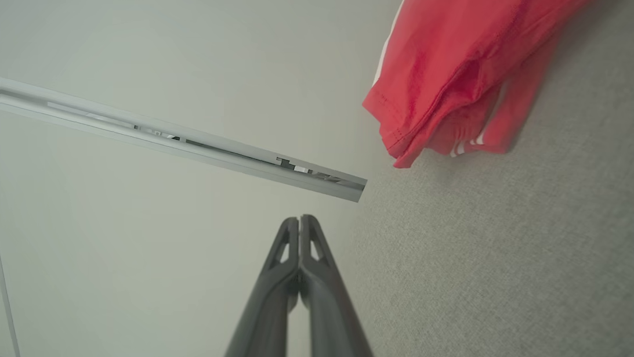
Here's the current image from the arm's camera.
- point (97, 127) depth: 0.66 m
- est. distance point (421, 183) to point (486, 62): 0.12 m
- viewer distance to point (421, 183): 0.29 m
